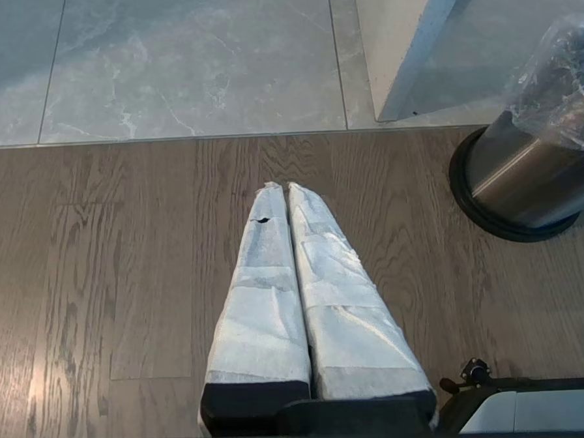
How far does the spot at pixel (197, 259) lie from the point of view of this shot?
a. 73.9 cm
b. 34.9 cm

a. 73.9 cm

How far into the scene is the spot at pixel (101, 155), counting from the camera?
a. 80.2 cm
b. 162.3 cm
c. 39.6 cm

a. 80.2 cm

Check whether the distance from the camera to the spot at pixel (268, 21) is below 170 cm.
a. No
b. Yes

b. Yes

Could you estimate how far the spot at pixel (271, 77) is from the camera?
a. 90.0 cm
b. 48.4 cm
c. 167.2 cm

a. 90.0 cm

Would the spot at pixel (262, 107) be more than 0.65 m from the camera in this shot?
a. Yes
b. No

a. Yes

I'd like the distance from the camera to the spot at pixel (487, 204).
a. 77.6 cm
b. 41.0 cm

a. 77.6 cm

